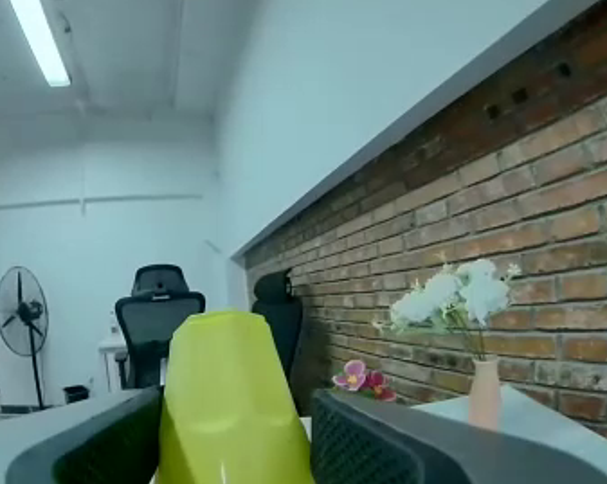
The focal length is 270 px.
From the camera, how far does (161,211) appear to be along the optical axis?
2.484 m

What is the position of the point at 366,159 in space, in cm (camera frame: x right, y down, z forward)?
(21.5, -27.5, 91.5)

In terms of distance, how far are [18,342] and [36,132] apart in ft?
7.505

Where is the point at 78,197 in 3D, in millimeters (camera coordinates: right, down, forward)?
(-2211, -502, 2118)

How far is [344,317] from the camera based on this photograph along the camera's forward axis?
1170 mm

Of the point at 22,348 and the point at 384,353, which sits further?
the point at 22,348

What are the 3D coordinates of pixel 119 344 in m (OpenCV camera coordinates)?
(-1.332, 0.764, 1.617)

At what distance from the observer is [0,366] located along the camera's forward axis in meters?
1.402

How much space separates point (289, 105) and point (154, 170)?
1.975 m

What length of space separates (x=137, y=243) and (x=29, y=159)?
1608 mm

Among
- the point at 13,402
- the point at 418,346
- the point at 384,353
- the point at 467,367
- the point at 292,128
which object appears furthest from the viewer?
the point at 13,402

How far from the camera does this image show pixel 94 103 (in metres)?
2.242

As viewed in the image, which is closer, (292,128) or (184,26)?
(292,128)

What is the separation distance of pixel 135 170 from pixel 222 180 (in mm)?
940

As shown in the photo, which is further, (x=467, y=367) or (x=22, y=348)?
(x=22, y=348)

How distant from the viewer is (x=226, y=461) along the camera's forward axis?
0.064 meters

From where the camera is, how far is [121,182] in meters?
2.349

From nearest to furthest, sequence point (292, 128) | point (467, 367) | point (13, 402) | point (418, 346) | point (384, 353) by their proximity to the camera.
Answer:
point (467, 367)
point (418, 346)
point (384, 353)
point (292, 128)
point (13, 402)

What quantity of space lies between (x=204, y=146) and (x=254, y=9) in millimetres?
1621

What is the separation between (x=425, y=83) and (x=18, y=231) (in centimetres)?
328.1

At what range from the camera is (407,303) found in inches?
16.86

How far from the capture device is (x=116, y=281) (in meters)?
2.144

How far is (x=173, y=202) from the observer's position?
2561mm
